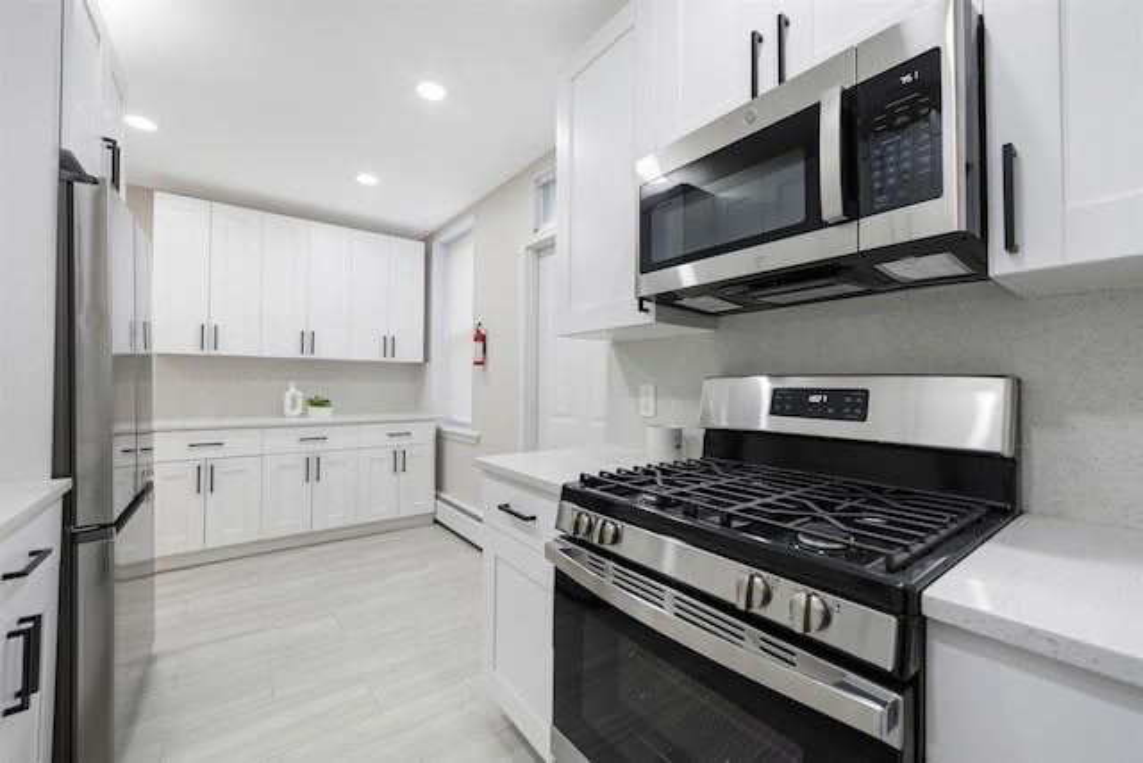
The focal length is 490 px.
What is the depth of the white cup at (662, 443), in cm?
173.6
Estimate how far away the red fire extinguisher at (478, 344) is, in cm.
369.5
